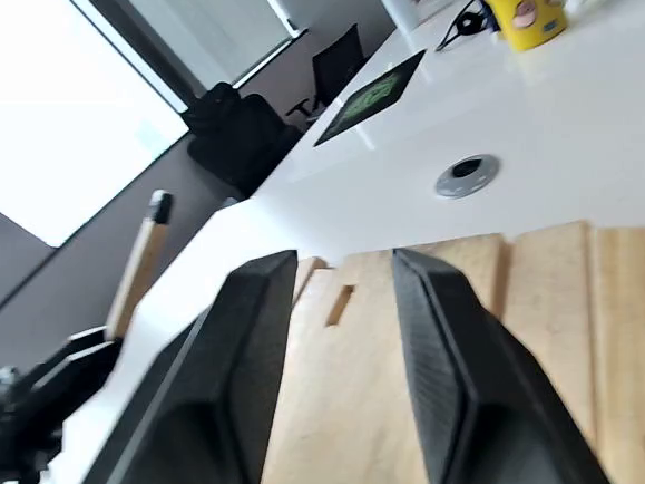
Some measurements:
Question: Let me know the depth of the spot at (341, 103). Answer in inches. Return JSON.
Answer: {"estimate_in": 36.8}

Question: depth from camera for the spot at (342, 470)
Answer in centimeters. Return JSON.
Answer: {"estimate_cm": 15.5}

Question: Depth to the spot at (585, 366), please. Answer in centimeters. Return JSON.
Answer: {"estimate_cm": 12.0}

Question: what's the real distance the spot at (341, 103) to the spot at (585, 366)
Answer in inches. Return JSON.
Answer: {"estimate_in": 36.2}

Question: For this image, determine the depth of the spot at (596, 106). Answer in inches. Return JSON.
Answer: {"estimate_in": 10.0}

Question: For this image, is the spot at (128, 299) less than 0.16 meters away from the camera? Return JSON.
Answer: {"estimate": false}

